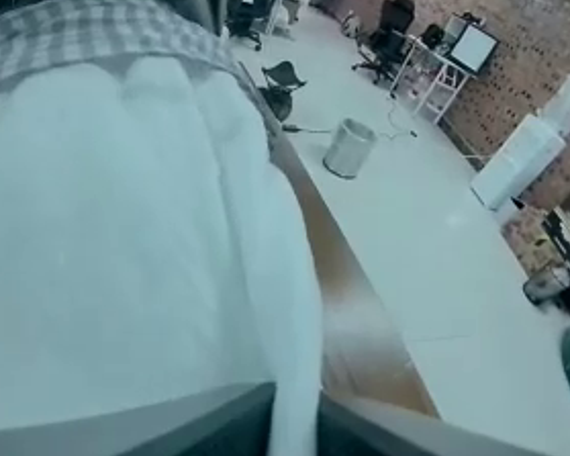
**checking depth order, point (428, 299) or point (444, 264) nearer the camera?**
point (428, 299)

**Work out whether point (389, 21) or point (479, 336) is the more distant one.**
point (389, 21)

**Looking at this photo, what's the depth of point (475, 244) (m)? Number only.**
2.00

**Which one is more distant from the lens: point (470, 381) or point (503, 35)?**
point (503, 35)

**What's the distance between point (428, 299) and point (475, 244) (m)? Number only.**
0.83

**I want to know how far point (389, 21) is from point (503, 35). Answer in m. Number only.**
1.40

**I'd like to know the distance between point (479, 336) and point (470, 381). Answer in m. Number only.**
0.30

